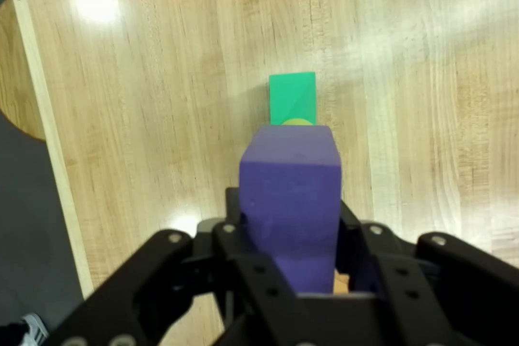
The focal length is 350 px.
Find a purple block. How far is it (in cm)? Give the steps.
Location: (291, 207)
Edges: (240, 207), (340, 210)
Size in the image = sqrt((340 - 240)^2 + (210 - 207)^2) = 100 px
True size: about 3.8 cm
Distance = focal length * true size / size in the image = 350 * 3.8 / 100 = 13.3 cm
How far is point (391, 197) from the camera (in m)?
0.36
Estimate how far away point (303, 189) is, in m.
0.13
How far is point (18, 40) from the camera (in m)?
0.77
